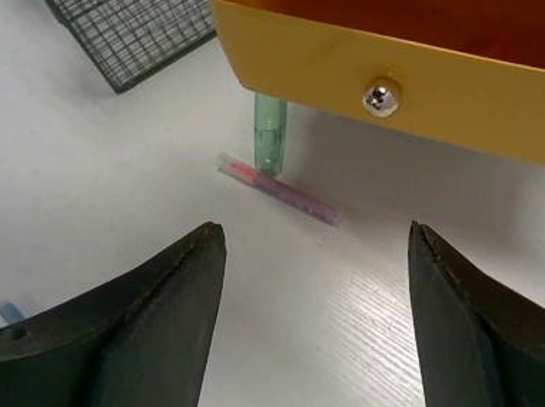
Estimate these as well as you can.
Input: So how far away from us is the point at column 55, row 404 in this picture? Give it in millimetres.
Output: ~66 mm
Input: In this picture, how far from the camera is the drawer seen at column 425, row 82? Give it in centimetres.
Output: ~29.5 cm
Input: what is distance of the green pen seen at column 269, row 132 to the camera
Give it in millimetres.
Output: ~474 mm
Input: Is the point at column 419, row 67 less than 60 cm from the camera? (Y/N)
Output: Y
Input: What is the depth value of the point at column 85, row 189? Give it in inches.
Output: ~19.7 in
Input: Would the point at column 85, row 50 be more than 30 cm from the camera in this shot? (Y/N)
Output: Y
